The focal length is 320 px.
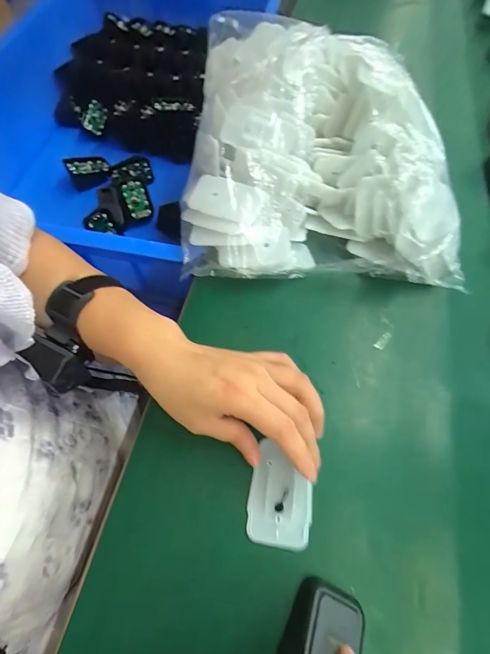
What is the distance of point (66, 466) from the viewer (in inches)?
11.59

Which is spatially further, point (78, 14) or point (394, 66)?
point (78, 14)

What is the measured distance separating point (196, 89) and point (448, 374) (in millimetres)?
543

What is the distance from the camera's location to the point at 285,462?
24.7cm

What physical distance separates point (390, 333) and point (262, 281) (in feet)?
0.423

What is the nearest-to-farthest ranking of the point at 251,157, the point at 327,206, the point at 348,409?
the point at 348,409, the point at 251,157, the point at 327,206

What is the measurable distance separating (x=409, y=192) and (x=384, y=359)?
0.463 ft

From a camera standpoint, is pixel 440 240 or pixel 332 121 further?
pixel 332 121

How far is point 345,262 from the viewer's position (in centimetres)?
30.0

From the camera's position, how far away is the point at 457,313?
11.60 inches

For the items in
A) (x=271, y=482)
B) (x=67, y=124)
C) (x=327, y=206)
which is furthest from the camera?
(x=67, y=124)

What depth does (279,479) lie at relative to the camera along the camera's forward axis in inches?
9.60

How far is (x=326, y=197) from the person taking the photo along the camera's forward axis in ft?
1.064

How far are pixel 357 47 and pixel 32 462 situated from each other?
0.476 meters

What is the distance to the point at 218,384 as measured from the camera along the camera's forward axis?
21.8 centimetres

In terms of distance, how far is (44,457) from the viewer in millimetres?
277

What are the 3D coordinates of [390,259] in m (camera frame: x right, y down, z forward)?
(0.131, -0.061, 0.289)

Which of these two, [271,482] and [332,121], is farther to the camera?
[332,121]

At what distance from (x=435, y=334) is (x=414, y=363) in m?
0.035

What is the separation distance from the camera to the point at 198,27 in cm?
54.5

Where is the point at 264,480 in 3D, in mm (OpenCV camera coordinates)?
(15, 116, 244)

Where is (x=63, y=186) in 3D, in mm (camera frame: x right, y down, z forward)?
(-360, -279, 639)
